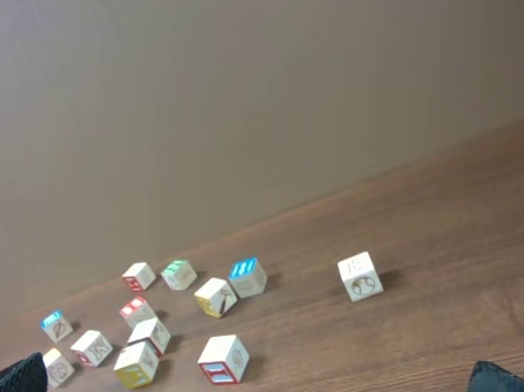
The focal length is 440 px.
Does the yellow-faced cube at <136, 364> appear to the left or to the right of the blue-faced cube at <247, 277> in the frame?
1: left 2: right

1

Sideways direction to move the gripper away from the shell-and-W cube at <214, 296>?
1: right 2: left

1

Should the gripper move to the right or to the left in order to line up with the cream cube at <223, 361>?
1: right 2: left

2

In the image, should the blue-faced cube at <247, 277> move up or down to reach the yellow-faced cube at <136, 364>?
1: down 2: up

1

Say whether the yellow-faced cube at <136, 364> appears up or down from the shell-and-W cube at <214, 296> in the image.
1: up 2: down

2

